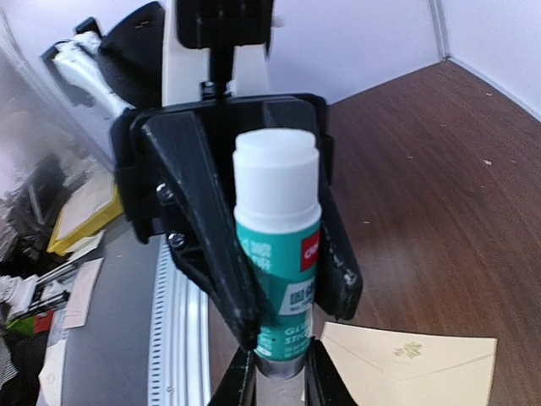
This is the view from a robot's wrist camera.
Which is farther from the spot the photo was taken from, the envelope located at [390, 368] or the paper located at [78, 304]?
The paper
